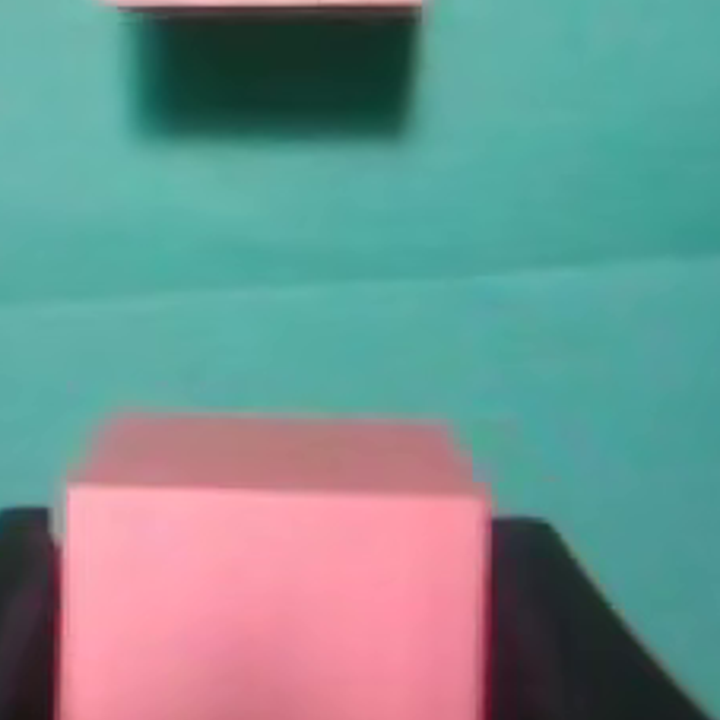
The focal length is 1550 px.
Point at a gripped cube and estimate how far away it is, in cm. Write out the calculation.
Position in the image: (274, 610)
Edges: (63, 664), (484, 677)
Size in the image = √((484 - 63)² + (677 - 664)²) = 421 px
Real size ≈ 2.9 cm
Distance = focal length × real size / size in the image = 1550 × 2.9 / 421 = 10.7 cm
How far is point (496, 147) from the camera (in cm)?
16.5
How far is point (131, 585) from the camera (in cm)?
10.7
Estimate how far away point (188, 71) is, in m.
0.167
